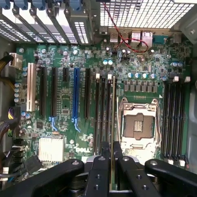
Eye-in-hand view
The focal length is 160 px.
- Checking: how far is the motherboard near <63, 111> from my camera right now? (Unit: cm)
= 29.7
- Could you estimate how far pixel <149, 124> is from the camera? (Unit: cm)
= 29.3
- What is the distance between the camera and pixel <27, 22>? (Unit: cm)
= 20.8
